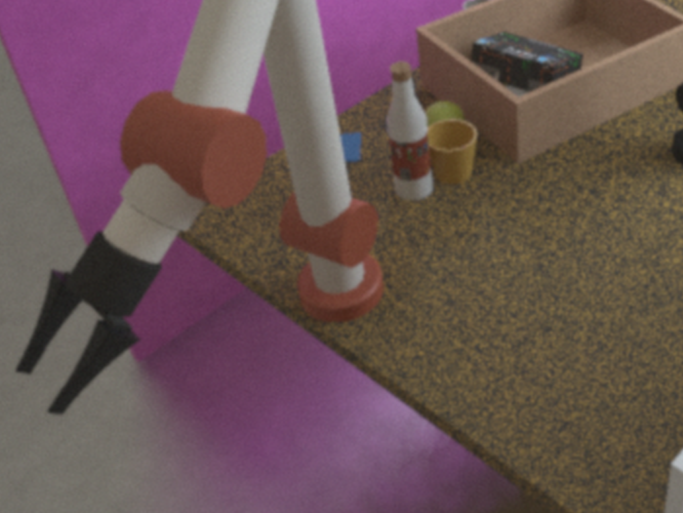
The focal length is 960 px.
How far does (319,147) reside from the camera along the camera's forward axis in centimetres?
117.7

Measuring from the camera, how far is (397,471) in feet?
6.214

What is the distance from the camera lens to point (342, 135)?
5.484ft

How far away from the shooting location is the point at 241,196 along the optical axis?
3.064 ft

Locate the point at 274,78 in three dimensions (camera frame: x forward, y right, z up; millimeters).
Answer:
(1121, -76, 206)

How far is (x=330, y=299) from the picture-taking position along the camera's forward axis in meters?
1.344

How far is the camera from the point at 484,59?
167.8cm

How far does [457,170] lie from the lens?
151.5 cm

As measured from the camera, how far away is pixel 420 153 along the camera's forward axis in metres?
1.466

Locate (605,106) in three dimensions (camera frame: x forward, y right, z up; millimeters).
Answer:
(1586, 451, 257)

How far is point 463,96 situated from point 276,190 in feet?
1.164

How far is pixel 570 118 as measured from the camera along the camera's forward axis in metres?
1.557

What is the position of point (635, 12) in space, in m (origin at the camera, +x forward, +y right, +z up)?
(1.704, 0.544, 0.456)
